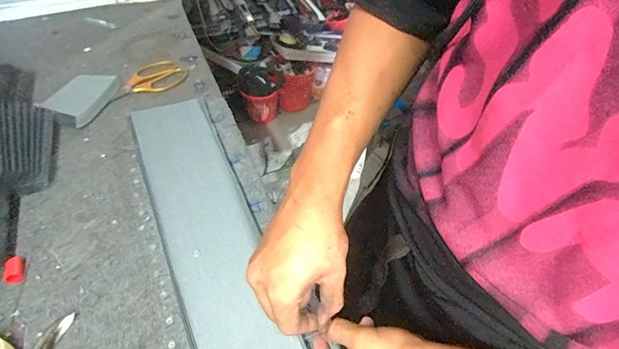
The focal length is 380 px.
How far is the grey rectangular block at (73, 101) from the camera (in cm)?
63.5
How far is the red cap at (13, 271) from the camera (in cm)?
43.6
